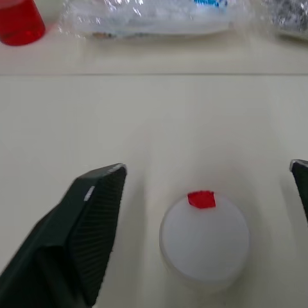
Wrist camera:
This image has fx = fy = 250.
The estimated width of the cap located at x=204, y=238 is 3.6cm.
